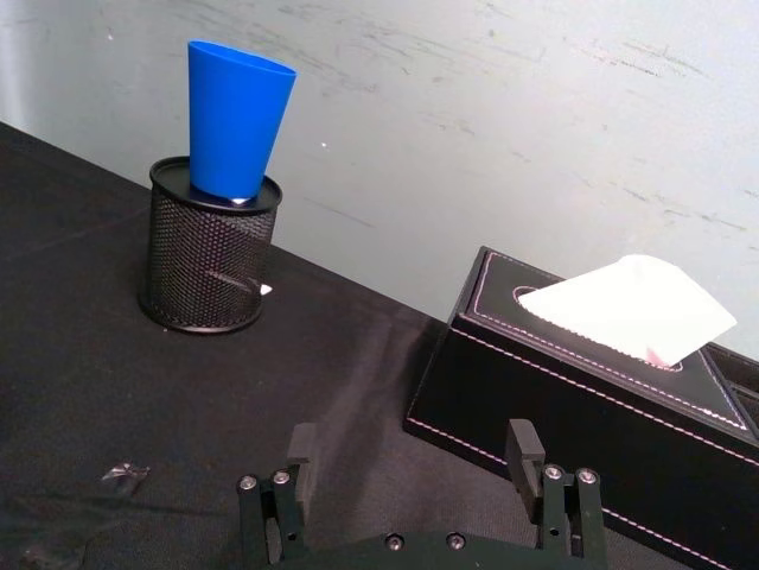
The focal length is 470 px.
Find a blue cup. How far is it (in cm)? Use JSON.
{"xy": [241, 89], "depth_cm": 25.6}
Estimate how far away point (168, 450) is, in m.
0.24
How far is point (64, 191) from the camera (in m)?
0.43
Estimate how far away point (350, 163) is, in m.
0.69
